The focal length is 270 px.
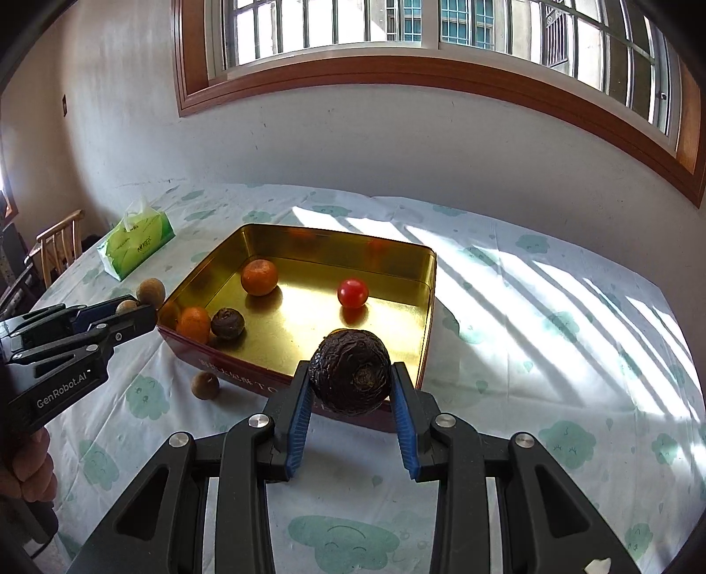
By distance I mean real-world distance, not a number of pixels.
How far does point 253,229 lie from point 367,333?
263mm

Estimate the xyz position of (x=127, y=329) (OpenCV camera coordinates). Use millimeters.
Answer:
(-139, 19, 124)

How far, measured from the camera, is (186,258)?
0.35m

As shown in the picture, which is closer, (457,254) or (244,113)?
(457,254)

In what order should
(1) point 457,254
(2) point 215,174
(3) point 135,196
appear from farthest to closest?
(3) point 135,196, (2) point 215,174, (1) point 457,254

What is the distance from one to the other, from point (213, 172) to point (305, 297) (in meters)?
0.75

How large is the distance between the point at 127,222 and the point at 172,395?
31.0cm

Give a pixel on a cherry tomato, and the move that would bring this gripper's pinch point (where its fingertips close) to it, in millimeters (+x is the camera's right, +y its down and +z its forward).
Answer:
[353, 292], offset (1, -43, 131)

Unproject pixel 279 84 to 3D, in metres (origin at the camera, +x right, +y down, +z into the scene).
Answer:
(-0.173, -0.516, 0.484)

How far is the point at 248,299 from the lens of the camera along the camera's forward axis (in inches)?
11.39

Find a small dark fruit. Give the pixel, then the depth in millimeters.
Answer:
(227, 323), 238 millimeters

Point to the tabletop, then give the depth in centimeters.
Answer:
(552, 353), 22.2 centimeters

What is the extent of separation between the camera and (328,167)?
61.0 centimetres

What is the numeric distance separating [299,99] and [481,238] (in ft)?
1.70

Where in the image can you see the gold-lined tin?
(430, 283)

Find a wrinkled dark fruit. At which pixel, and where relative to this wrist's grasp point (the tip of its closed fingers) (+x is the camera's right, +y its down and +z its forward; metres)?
(351, 373), offset (-0.001, -0.007, -0.024)

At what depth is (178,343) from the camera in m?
0.20

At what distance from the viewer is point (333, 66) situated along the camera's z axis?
42.3cm

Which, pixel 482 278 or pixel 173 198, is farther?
pixel 173 198

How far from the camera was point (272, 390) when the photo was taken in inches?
7.46

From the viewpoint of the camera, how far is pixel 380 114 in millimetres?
480

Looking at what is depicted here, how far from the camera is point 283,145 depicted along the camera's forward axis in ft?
2.00
